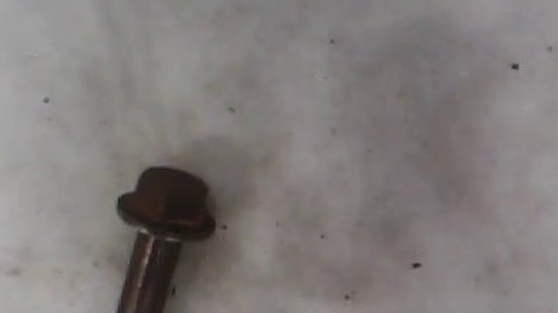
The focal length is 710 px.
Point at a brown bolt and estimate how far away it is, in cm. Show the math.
Pixel: (166, 206)
Endpoints: (164, 305), (166, 167)
Apparent size = √((166 - 164)² + (305 - 167)²) = 138 px
Actual size ≈ 2.9 cm
Distance = focal length · actual size / apparent size = 710 · 2.9 / 138 = 14.9 cm
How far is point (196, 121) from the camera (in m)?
0.149
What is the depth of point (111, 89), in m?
0.154
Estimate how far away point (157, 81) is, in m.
0.151
